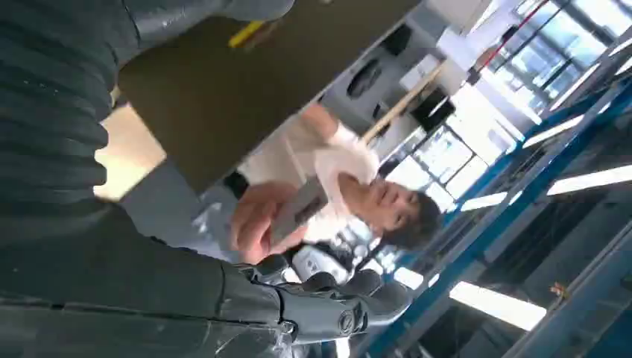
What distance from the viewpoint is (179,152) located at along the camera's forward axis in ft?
1.155

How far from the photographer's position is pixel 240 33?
0.382 metres

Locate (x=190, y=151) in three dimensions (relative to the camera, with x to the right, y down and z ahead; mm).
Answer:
(-136, -32, 346)

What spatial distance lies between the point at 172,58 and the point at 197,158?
15.2 cm

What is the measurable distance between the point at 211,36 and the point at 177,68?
5.7 centimetres

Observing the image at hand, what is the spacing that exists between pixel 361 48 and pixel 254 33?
0.131 metres

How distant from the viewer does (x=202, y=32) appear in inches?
15.74

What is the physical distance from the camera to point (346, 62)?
13.11 inches

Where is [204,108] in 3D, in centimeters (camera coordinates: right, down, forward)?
(-12.4, -8.1, 35.7)

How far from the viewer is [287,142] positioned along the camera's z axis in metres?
0.977

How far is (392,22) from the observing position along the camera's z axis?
339 millimetres

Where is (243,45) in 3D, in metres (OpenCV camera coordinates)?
(-0.085, -0.158, 0.373)

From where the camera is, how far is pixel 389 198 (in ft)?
2.972

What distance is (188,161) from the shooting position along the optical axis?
343mm

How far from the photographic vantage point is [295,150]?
3.181 ft
